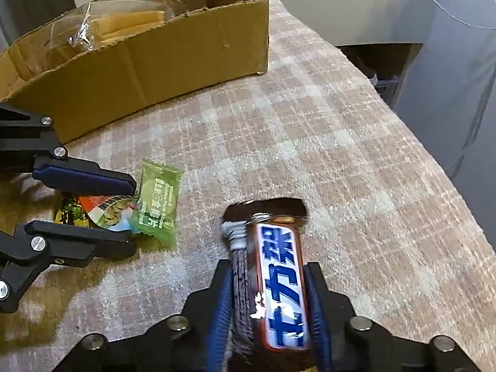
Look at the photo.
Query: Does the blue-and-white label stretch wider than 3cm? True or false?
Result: False.
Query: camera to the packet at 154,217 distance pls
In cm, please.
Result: 13.5
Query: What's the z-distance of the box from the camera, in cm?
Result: 17.0
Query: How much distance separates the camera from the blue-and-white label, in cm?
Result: 11.2
